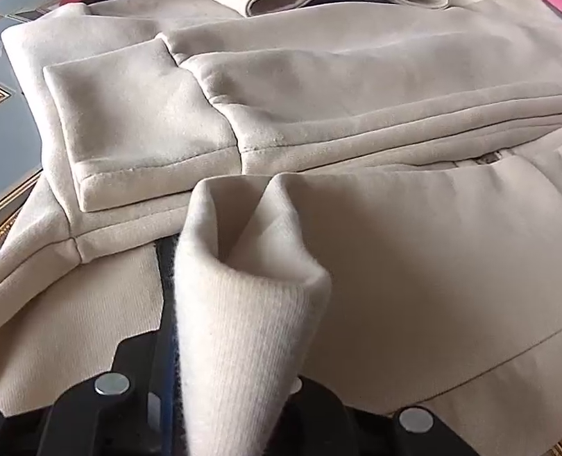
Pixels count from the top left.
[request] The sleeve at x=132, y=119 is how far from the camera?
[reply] ~6.6 inches
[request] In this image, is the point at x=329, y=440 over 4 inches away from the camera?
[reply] Nope
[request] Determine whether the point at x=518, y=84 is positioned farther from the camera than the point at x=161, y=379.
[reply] Yep
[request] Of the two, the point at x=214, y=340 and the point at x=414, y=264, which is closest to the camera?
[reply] The point at x=214, y=340
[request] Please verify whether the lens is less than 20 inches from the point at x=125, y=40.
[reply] Yep
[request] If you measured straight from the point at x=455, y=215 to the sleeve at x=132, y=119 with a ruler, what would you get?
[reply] ~5.4 inches
